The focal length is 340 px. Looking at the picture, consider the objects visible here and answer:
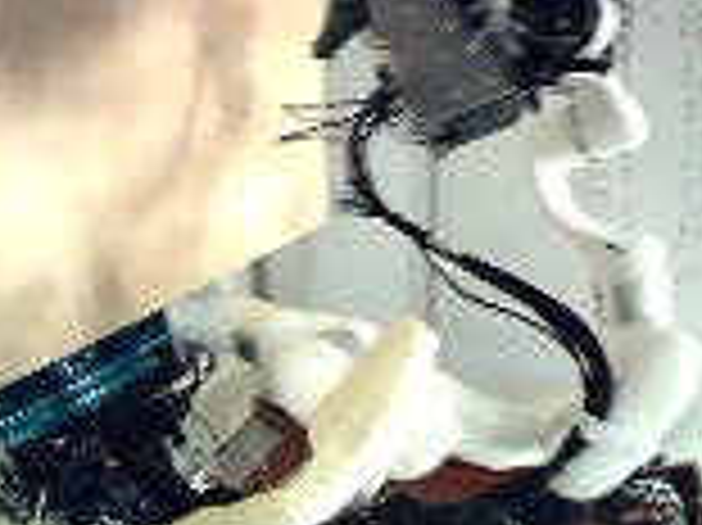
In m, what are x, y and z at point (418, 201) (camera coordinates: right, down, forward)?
(0.234, -0.206, 1.169)

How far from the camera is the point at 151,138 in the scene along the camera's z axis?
387 millimetres

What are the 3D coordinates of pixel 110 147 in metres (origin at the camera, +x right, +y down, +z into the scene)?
(-0.284, -0.111, 0.343)

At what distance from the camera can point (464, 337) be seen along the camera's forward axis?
127.4 cm

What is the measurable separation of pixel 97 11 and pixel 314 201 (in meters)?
0.563

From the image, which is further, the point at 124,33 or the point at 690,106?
the point at 690,106

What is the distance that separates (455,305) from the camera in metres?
1.240

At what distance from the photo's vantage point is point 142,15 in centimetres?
31.1

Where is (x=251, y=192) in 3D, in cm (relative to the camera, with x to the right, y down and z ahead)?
(-17.3, -11.3, 57.8)

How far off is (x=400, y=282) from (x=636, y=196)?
2.865 feet

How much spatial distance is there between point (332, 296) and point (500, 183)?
83.5 centimetres

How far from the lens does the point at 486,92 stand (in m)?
0.108

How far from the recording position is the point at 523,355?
1196 mm

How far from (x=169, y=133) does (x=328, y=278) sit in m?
1.107

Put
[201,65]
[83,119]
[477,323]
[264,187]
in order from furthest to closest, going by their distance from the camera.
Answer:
[477,323]
[264,187]
[201,65]
[83,119]

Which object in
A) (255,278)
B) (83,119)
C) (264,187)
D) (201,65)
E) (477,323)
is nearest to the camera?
(83,119)

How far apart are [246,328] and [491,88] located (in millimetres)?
453

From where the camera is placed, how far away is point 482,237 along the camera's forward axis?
110.3 cm

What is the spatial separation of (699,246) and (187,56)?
1.421 m

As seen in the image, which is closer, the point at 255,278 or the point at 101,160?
the point at 101,160

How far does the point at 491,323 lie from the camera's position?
1.204m

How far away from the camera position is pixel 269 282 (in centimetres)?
165.3
